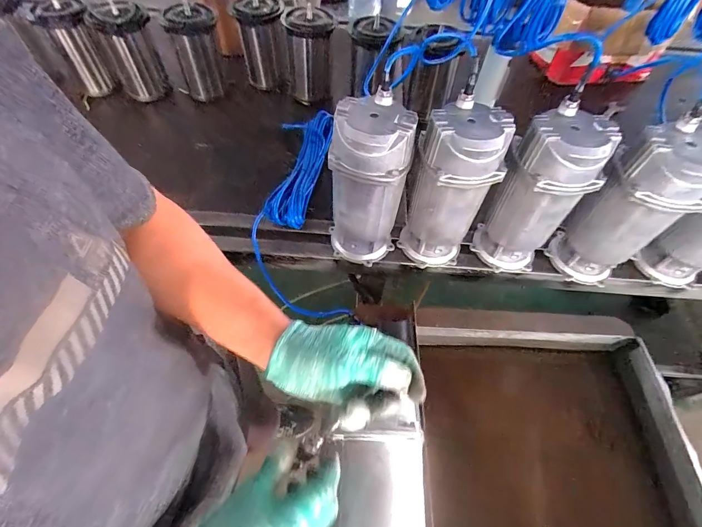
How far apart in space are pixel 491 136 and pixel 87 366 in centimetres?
52.1

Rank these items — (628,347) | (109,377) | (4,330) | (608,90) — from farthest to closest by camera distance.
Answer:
(608,90) → (628,347) → (109,377) → (4,330)

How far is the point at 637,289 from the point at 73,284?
0.970 meters

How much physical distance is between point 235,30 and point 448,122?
824 millimetres

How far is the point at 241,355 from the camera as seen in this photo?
0.365m

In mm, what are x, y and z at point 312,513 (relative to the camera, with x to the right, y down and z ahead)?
(-35, 224, 317)

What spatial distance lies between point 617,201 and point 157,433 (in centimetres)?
69.4

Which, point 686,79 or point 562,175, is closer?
point 562,175

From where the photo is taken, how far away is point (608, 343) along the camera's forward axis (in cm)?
68.8

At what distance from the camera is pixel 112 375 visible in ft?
0.792

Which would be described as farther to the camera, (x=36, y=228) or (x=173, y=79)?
(x=173, y=79)

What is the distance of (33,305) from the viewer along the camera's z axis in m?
0.185

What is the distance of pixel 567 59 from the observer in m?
1.136

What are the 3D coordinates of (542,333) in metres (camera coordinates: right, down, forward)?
(0.366, 0.134, 0.675)

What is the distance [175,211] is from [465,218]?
460 millimetres

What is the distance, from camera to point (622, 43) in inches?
39.76

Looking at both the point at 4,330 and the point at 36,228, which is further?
the point at 36,228

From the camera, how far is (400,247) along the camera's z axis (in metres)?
0.757

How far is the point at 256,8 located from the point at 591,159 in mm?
935

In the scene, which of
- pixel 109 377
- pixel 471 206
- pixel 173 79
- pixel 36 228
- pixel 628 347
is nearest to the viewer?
pixel 36 228

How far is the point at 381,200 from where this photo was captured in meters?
0.560

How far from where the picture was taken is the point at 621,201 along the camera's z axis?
0.565m

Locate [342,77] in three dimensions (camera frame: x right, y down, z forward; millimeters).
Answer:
(-26, -598, 1135)
